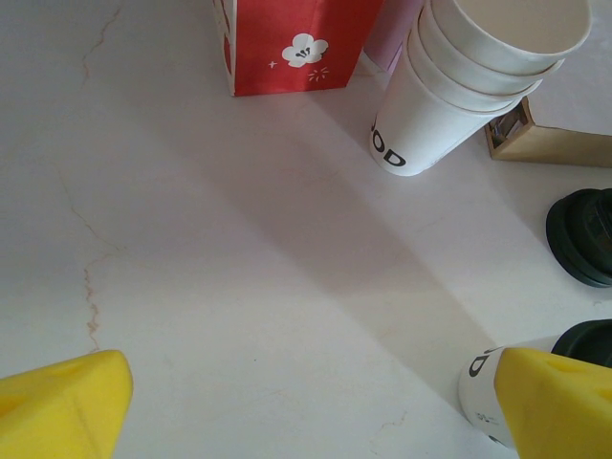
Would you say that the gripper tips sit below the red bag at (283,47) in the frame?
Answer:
yes
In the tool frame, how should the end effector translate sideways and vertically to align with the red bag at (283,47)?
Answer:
left by 2.1 cm; up by 7.3 cm
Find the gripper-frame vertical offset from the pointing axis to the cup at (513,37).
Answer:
up by 7.8 cm
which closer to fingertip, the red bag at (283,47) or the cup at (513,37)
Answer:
cup
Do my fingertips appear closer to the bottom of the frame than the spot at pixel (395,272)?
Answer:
yes
